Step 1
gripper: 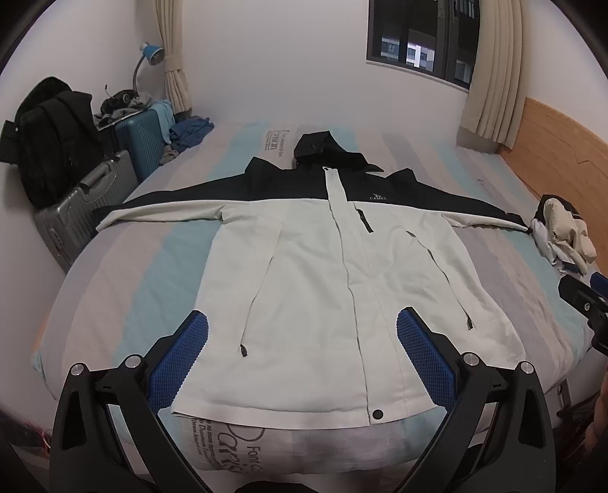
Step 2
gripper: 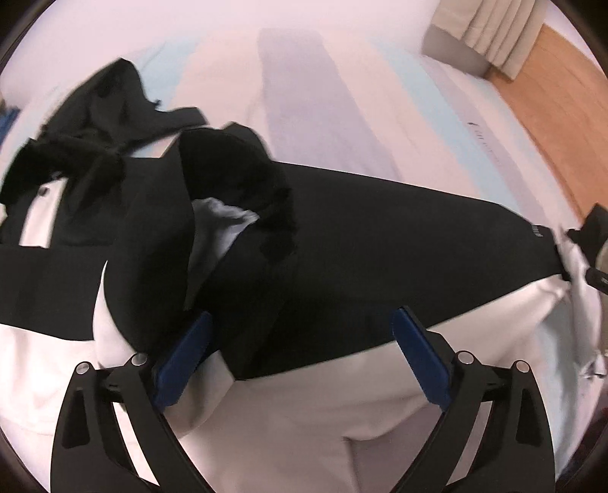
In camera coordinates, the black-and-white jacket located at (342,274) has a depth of 161 millimeters.
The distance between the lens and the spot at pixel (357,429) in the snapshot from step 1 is 223 millimeters.
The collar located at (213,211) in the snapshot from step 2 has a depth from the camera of 129 millimeters.
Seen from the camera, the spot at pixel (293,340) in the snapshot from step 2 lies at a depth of 139 millimeters.
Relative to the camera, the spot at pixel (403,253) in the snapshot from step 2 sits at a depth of 178 millimeters.
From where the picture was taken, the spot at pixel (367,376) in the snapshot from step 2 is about 132 millimeters away.
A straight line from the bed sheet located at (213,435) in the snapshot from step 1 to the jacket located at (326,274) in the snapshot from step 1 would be 321 millimeters long.
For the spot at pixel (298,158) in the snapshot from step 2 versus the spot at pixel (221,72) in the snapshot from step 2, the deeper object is the spot at pixel (221,72) in the snapshot from step 2.
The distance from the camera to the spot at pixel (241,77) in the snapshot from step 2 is 295 millimeters.
